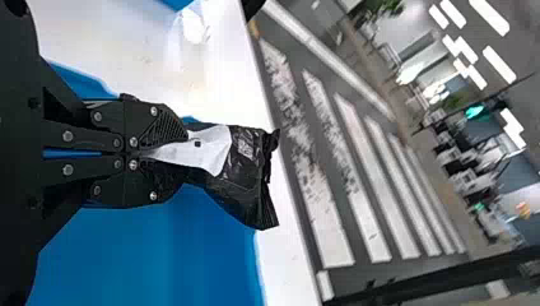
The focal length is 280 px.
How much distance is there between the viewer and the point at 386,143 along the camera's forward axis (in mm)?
4623

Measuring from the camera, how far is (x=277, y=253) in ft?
1.329

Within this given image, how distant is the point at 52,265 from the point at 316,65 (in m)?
3.945

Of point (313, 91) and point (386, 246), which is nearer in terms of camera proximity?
point (386, 246)

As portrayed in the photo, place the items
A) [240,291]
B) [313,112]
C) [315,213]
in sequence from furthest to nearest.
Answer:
[313,112]
[315,213]
[240,291]

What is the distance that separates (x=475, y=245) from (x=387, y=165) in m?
3.027

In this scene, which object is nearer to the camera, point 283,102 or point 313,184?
point 313,184

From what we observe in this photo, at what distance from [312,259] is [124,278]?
62.43 inches

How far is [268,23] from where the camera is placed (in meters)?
3.295

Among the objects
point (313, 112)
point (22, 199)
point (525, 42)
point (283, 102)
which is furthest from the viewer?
point (525, 42)

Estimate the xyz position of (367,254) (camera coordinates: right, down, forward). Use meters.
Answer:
(0.755, 0.832, 2.233)

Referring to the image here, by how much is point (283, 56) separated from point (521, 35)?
480.1 centimetres

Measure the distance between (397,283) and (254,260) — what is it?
1.260m

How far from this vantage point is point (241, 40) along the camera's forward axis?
68.4cm

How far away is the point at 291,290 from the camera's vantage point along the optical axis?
1.277 feet

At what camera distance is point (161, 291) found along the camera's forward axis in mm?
262

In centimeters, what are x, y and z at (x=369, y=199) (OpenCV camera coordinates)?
(98.7, 49.3, 285.0)

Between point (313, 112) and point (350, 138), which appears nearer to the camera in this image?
point (313, 112)

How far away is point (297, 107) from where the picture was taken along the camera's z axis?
8.707 feet

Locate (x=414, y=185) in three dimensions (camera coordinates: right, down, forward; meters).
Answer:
(2.351, 0.566, 4.616)

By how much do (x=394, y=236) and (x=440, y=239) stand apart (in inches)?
71.47

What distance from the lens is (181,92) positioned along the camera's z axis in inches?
16.93

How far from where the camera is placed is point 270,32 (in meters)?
3.205
